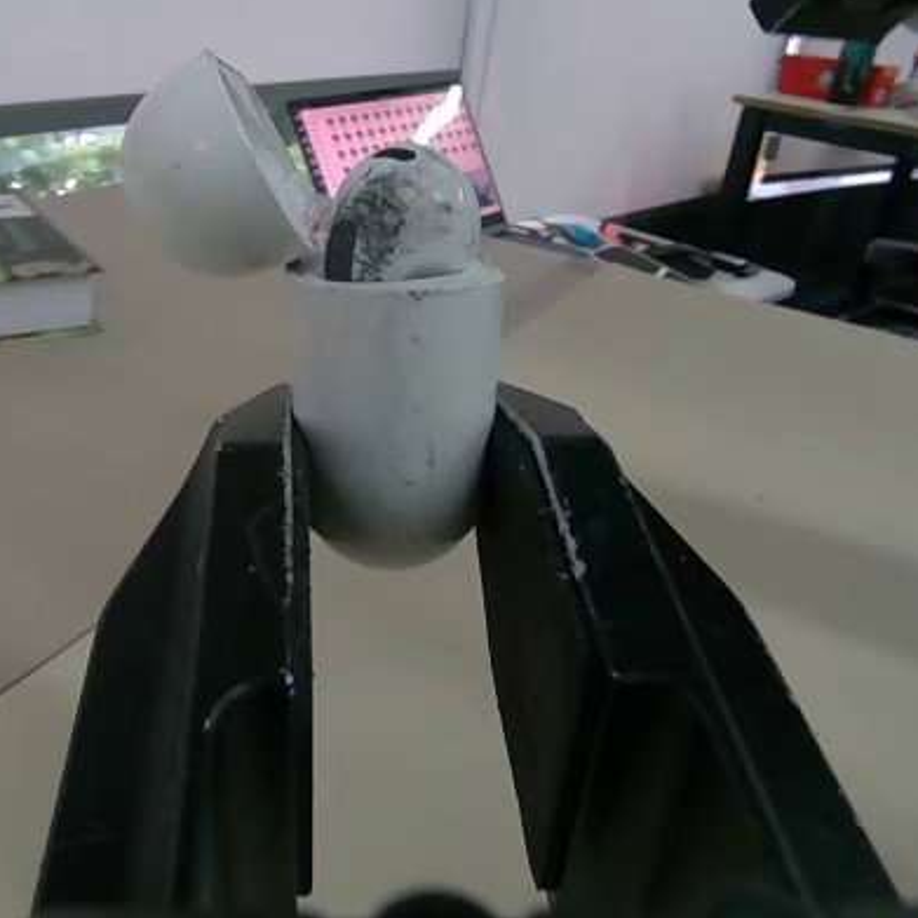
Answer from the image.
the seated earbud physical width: 1.3 centimetres
